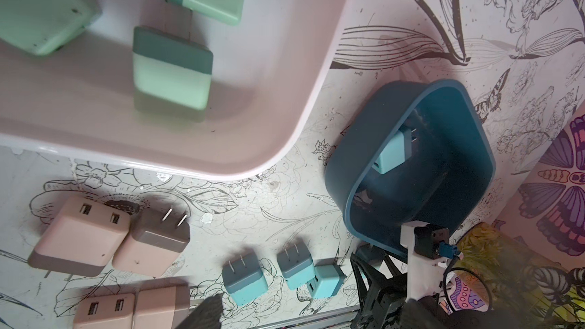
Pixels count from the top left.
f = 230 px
Gripper frame: the white storage box at x=280, y=152's up/down offset from the tool axis? Tell me briefly.
Answer:
Looks like 3.6 centimetres up.
Advance the TCP 20 centimetres along its approach direction: would it remain short of the white storage box at x=280, y=152? (Y/N)
Answer:
N
The white storage box at x=280, y=152, relative to the gripper: left side or right side? Answer in a sentence.
Answer:
That's left.
